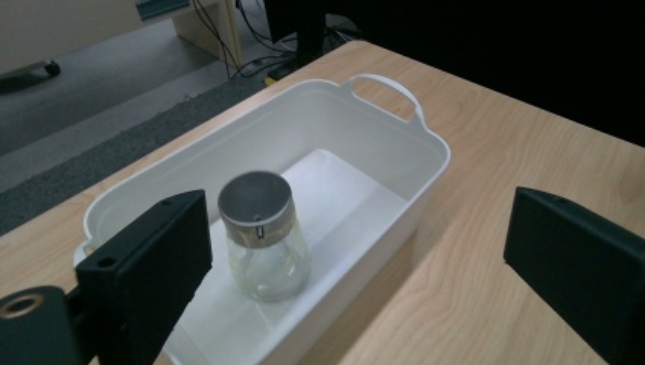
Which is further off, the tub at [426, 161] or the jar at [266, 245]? The tub
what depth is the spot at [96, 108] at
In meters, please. 1.529m
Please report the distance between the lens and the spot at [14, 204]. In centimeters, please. 116.6cm
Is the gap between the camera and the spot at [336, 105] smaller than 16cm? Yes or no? No
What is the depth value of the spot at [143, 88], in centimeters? 163.5cm
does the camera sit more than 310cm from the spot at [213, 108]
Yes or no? No
